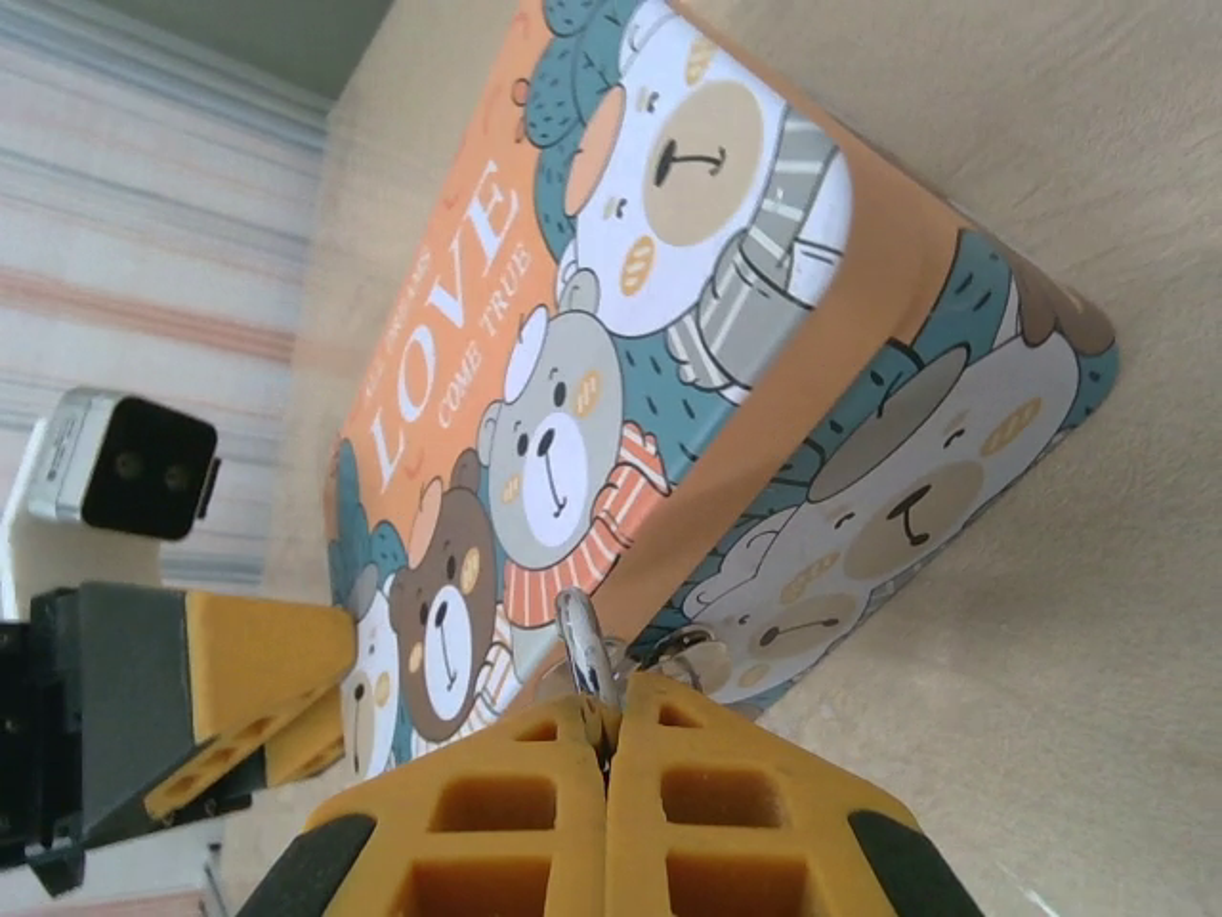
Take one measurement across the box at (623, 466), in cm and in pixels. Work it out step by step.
Actual span: about 13.6 cm
Endpoints: (397, 303), (850, 631)
Span in the image = sqrt((850 - 397)^2 + (631 - 303)^2) = 559 px
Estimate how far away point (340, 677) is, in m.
0.191
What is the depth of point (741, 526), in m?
0.109
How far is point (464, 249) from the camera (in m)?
0.168
